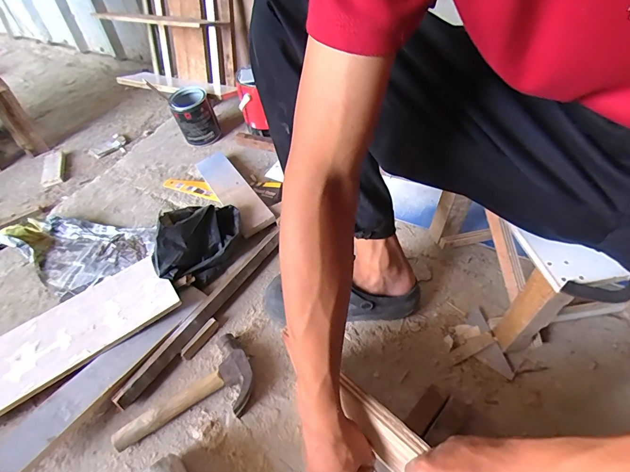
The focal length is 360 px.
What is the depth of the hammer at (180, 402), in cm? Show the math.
Opposite edges: (117, 451), (238, 341)
True span across the view ≈ 24.8 cm
Span in the image = √((238 - 117)² + (451 - 341)²) = 164 px
Depth = focal length × true span / span in the image = 360 × 24.8 / 164 = 54.4 cm
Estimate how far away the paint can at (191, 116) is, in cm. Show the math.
Opposite edges: (183, 87), (207, 145)
True span across the view ≈ 18.2 cm
Span in the image = √((207 - 183)² + (145 - 87)²) = 63 px
Depth = focal length × true span / span in the image = 360 × 18.2 / 63 = 104.0 cm
